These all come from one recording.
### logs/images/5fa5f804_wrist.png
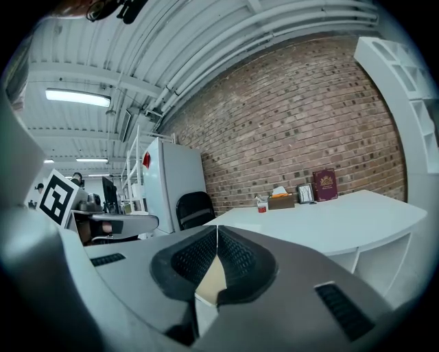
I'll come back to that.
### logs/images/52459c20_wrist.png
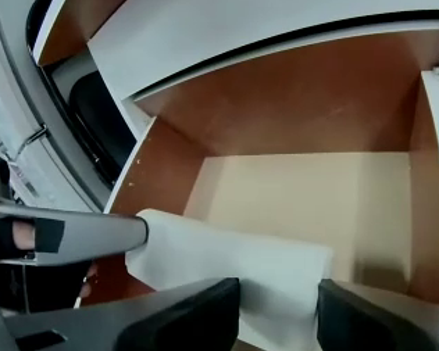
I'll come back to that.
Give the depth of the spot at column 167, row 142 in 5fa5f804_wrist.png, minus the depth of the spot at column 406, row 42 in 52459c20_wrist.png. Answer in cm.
85.3 centimeters

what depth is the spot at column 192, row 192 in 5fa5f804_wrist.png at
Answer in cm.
about 104.7 centimeters

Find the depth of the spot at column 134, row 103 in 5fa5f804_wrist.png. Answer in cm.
about 160.7 centimeters

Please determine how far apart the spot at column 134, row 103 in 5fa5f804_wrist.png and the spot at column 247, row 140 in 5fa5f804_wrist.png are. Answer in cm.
about 249.0 centimeters

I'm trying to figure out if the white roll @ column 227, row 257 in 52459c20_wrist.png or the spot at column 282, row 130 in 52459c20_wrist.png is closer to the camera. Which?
the white roll @ column 227, row 257 in 52459c20_wrist.png

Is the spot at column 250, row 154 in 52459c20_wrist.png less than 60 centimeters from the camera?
yes

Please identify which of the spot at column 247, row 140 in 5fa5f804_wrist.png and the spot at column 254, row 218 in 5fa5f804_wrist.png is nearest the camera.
the spot at column 254, row 218 in 5fa5f804_wrist.png

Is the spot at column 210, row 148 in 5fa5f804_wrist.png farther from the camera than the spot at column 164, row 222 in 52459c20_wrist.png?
yes

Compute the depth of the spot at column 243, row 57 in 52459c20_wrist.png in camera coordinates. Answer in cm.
about 13.9 centimeters

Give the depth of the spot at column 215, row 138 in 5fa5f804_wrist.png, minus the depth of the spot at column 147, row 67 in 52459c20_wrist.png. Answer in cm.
106.0 centimeters

